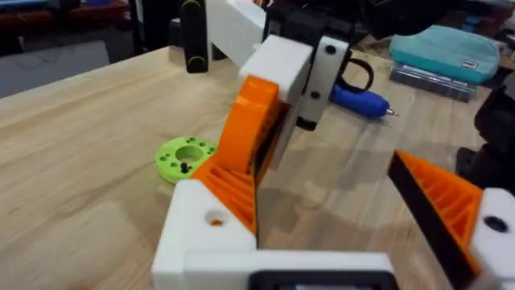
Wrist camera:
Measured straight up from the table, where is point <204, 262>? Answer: 0.215 m
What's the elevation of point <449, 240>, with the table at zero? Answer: 0.212 m
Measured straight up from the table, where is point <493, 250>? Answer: 0.221 m
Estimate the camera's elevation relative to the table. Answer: 0.285 m
